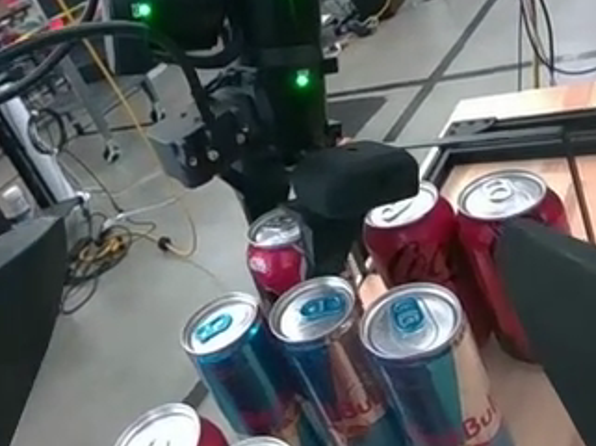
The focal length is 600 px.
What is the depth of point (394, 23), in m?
4.260
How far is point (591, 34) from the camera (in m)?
2.842
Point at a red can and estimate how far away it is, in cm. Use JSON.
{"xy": [509, 196], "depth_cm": 37.0}
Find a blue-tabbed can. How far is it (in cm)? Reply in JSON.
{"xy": [229, 341], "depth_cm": 34.7}
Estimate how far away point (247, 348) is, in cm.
34.7
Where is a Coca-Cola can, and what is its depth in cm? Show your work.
Location: (175, 439)
Edges: (121, 435), (223, 435)
Size in pixels = 223 - 121 = 102 px
True size ≈ 5.7 cm
Distance = focal length × true size / size in pixels = 600 × 5.7 / 102 = 33.5 cm
